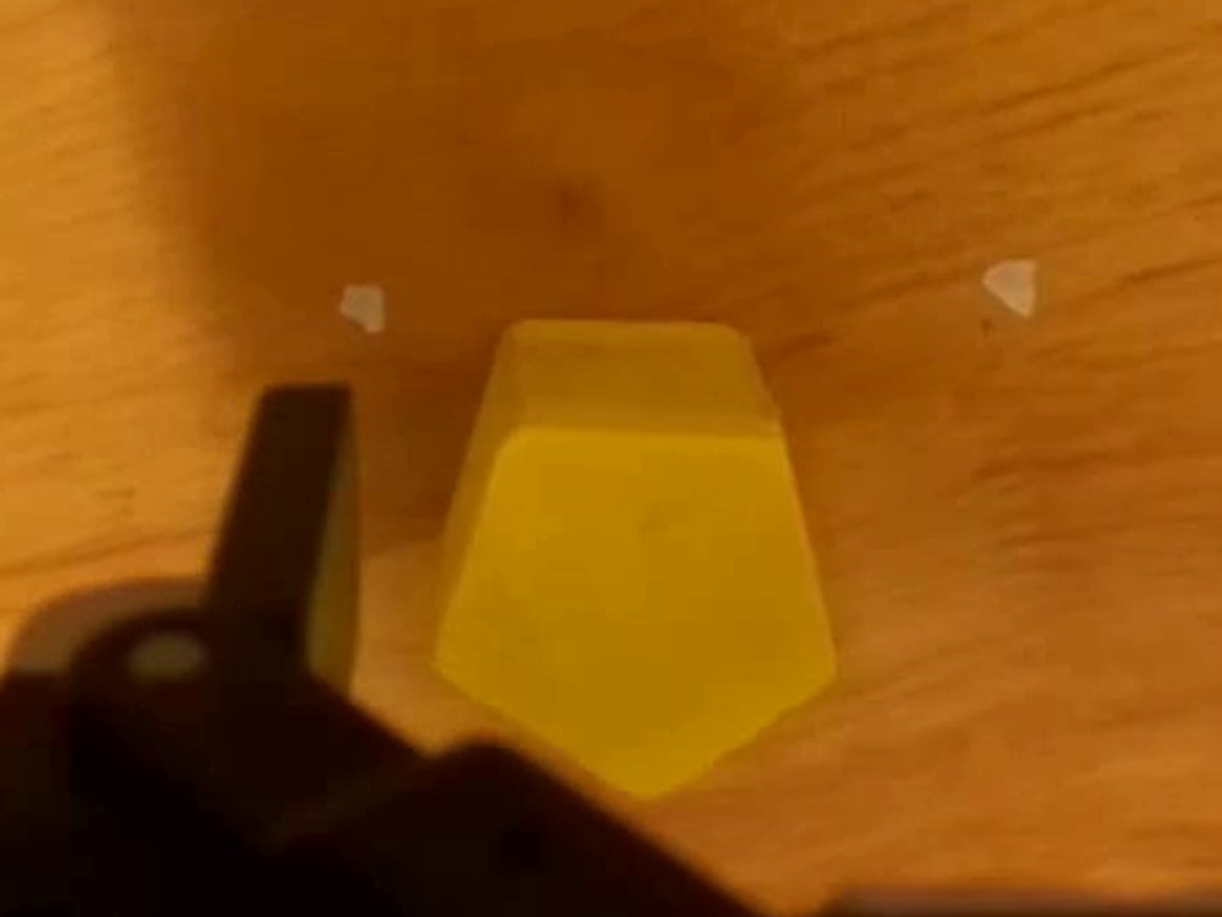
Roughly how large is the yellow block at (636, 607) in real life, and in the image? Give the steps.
Physical size ≈ 5.1 cm
Edge pixels: (636, 325), (636, 792)
Apparent size = 792 - 325 = 467 px
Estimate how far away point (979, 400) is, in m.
0.228
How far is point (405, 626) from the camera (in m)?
0.234
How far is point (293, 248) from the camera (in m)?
0.223
